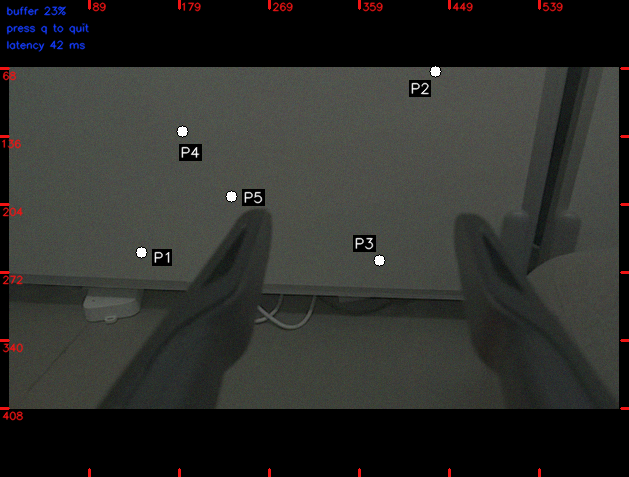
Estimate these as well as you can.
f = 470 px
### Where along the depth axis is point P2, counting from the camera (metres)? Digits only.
0.62

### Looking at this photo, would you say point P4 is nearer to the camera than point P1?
yes

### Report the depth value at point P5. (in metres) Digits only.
0.77

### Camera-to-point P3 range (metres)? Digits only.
0.80

